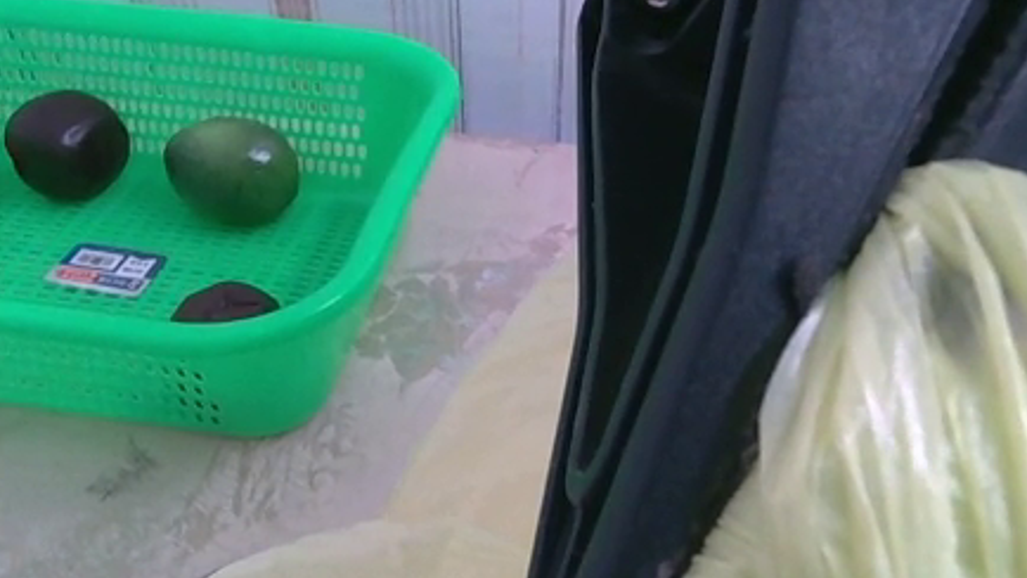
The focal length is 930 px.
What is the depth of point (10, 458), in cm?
41.1
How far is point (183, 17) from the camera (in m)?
0.527
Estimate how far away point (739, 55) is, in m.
0.063
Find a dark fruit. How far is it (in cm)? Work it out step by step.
Position in the image: (67, 136)
Endpoints: (27, 184), (106, 105)
Span in the image = sqrt((106 - 27)^2 + (184 - 105)^2) = 112 px
True span: about 6.3 cm
Depth = focal length * true span / span in the image = 930 * 6.3 / 112 = 52.3 cm
